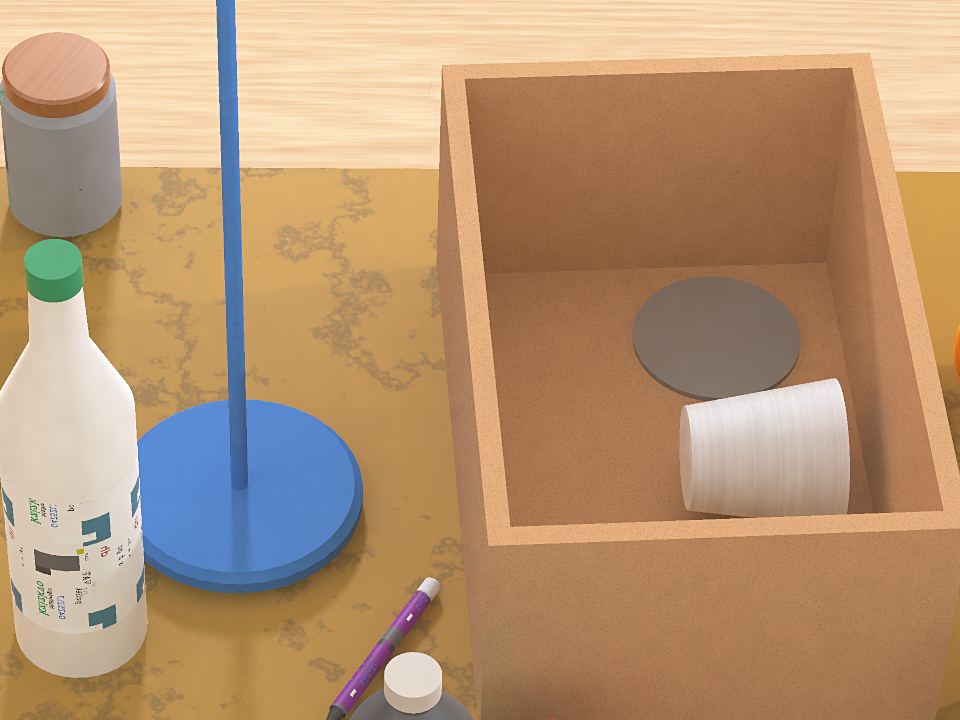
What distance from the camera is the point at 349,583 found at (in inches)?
87.13

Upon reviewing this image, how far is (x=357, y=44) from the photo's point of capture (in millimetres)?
3438

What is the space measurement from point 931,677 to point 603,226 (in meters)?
0.40

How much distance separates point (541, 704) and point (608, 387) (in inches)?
10.83

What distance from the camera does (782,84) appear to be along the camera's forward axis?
7.501ft

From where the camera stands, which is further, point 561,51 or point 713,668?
point 561,51

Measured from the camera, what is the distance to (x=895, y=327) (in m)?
2.16

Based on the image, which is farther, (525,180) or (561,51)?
(561,51)

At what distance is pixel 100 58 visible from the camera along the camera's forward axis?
92.24 inches

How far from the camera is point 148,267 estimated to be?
2.39 meters

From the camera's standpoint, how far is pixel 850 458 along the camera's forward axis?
2.29 meters

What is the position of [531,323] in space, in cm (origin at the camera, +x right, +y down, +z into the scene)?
(3.2, -2.3, 235.8)

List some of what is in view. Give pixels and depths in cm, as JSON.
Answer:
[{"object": "jar", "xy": [60, 134], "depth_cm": 233.0}, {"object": "coaster", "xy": [716, 338], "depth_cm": 234.8}]

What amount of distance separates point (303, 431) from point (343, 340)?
0.10 meters

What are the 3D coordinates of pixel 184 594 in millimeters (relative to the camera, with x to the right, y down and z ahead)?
(-172, 137, 2204)

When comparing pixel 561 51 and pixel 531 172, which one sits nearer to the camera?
pixel 531 172

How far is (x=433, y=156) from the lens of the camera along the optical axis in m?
3.34

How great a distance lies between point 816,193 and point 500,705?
1.416 ft
